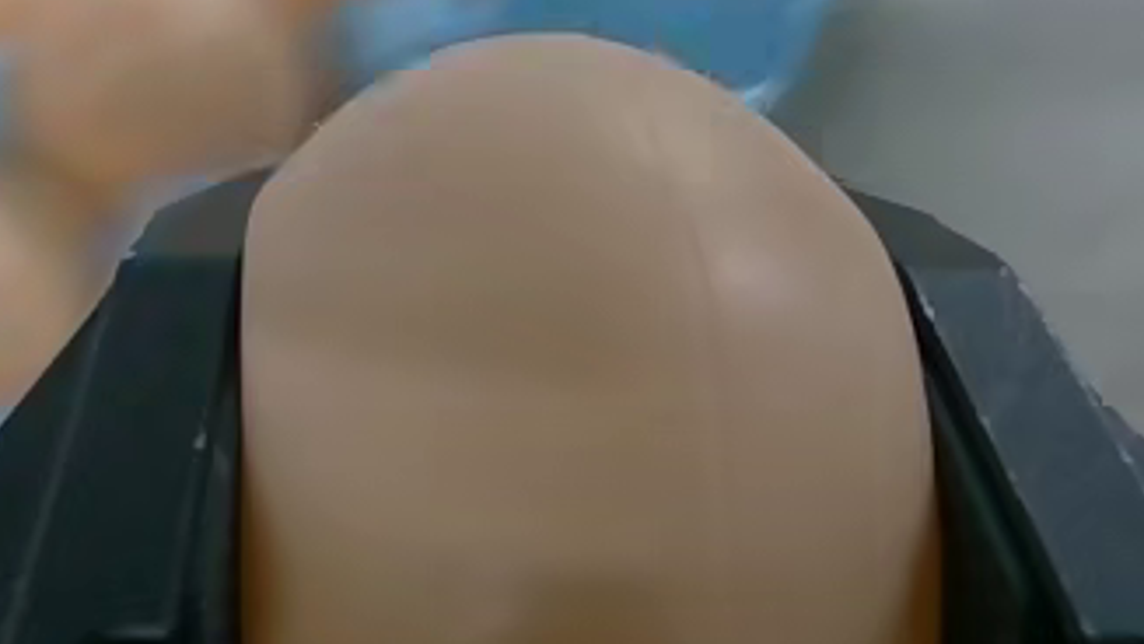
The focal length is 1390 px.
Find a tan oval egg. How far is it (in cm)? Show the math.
Location: (578, 474)
Opposite edges: (243, 502), (935, 502)
Size in the image = 935 - 243 = 692 px
Real size ≈ 3.3 cm
Depth = focal length × real size / size in the image = 1390 × 3.3 / 692 = 6.6 cm
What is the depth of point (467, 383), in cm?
6.4
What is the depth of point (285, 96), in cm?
18.1
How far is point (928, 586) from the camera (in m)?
0.06
